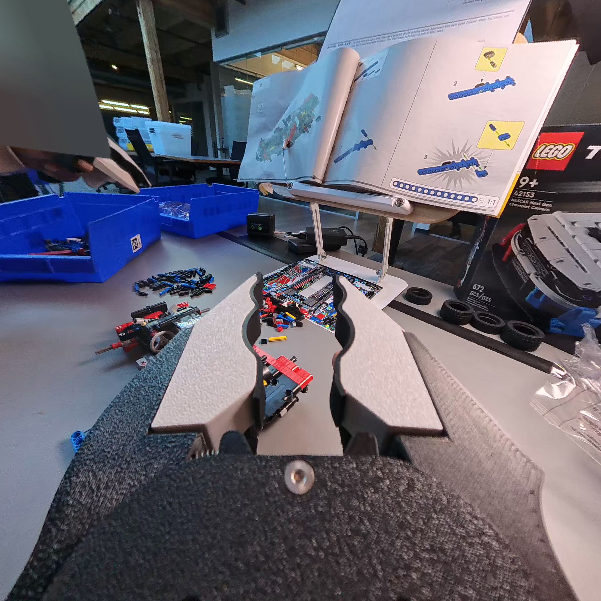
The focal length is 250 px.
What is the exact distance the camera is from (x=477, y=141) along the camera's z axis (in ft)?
0.994

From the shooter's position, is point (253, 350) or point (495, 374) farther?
point (495, 374)

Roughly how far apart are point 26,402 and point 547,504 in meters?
0.441

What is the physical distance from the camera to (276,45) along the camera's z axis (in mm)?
4129

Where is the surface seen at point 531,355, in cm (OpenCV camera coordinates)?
(30.4, 7.3, 33.2)

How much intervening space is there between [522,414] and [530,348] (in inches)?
5.15

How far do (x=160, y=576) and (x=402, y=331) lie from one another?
87 millimetres

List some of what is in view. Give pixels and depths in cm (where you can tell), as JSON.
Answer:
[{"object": "black power adapter", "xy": [326, 235]}, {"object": "black charger", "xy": [260, 223], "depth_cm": 70.3}, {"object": "wooden post", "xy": [152, 58], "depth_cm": 401.7}, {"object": "empty black chair", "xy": [138, 143], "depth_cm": 293.8}]

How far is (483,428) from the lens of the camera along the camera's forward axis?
2.45 inches

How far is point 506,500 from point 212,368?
7.5 centimetres

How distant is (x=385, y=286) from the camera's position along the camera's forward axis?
477mm

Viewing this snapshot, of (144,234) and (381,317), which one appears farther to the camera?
(144,234)

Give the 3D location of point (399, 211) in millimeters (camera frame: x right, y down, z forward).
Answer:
(137, -122, 348)

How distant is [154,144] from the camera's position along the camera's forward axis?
3903 millimetres

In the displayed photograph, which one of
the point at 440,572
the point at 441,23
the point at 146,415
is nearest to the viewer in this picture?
the point at 440,572

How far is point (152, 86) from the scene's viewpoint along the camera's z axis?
4261mm

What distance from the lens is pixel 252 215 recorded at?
696 mm

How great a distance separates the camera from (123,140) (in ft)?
13.670
